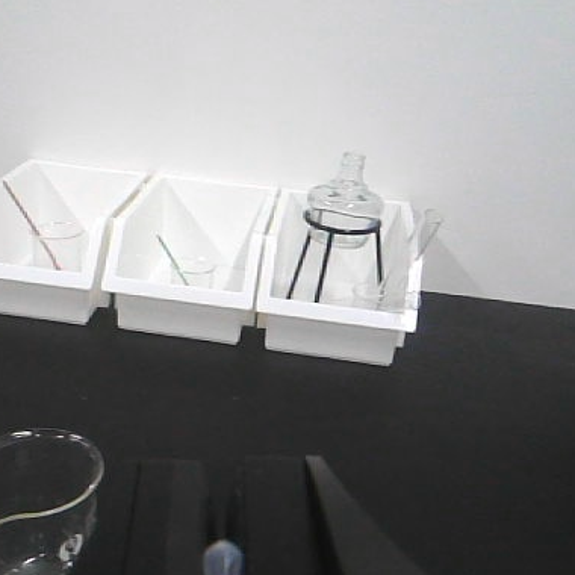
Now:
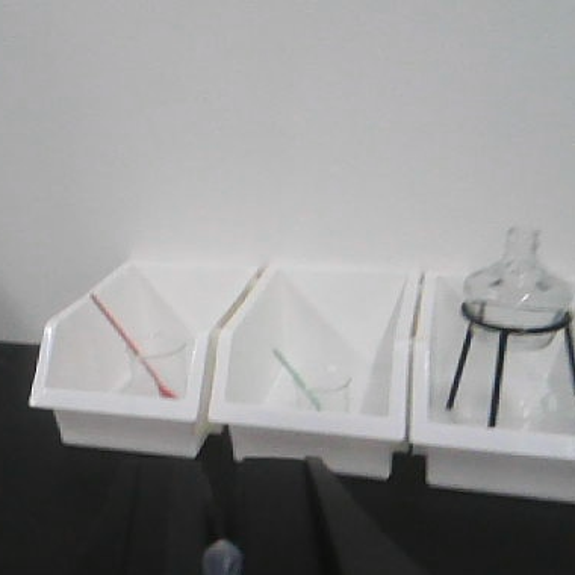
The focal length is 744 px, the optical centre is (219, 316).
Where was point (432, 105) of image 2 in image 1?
[295, 50]
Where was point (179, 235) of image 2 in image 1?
[78, 140]
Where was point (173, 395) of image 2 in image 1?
[70, 270]
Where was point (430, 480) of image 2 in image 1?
[267, 345]
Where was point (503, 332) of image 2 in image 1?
[331, 232]
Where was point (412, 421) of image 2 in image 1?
[258, 295]
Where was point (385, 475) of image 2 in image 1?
[234, 341]
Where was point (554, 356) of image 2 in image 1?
[366, 254]
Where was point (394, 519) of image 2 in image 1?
[239, 367]
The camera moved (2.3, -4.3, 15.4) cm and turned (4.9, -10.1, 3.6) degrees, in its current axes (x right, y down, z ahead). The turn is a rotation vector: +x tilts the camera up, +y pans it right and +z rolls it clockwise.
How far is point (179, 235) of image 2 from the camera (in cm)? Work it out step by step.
Same point in image 1: (78, 140)
Lens distortion: small
Corrected for the turn = (78, 140) rotated by (-4.9, 10.1, -3.6) degrees = (204, 213)
Shift in x = 204 - 179 = 25 px
Pixels from centre = 204 - 219 = -15 px
Depth = (focal length * move right - pixels from centre * move ahead) / shift = (744 * 2.3 - (-15) * 15.4) / 25 = (1711.2 - (-231)) / 25 = 1942.2 / 25 = 77.7 cm
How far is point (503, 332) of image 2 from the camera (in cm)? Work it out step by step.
Same point in image 1: (331, 232)
Lens distortion: small
Corrected for the turn = (331, 232) rotated by (-4.9, 10.1, -3.6) degrees = (465, 283)
Shift in y = 283 - 332 = -49 px
Pixels from centre = 283 - 316 = -33 px
Depth = (focal length * move down - pixels from centre * move ahead) / shift = (744 * (-4.3) - (-33) * 15.4) / (-49) = (-3199.2 - (-508.2)) / (-49) = -2691 / (-49) = 54.9 cm
